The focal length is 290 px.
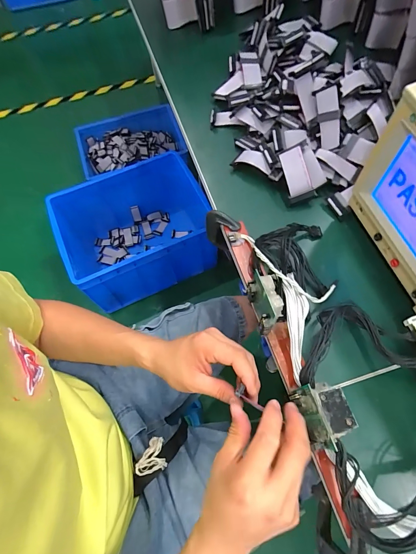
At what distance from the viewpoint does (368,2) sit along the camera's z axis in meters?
0.631

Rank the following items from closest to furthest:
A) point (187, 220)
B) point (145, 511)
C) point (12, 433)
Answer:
point (12, 433) < point (145, 511) < point (187, 220)

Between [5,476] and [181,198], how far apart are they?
1.273m

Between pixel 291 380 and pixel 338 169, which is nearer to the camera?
pixel 291 380

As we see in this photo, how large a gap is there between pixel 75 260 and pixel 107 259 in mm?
138

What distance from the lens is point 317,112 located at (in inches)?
19.95

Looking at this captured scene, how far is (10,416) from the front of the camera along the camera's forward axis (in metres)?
0.237

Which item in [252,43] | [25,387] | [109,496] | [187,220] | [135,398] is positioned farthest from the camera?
[187,220]

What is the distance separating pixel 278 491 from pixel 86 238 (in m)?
1.360

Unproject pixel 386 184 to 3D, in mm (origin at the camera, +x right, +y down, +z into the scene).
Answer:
(223, -113, 382)

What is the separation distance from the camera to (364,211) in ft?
1.418

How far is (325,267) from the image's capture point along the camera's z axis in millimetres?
445

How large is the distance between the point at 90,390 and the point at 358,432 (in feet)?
1.202

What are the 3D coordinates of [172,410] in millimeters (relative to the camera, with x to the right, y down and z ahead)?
(-71, 266, 550)

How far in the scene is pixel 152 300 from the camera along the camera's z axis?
1.307m

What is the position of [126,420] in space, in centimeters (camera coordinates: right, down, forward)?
(-12.4, 22.0, 42.4)

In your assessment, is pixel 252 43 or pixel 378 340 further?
pixel 252 43

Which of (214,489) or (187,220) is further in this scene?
(187,220)

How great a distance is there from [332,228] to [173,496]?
1.564 ft

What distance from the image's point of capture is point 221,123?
1.922 ft

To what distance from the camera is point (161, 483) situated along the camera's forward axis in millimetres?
406

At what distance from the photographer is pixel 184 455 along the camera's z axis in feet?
1.535

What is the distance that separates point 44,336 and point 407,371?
50.0cm
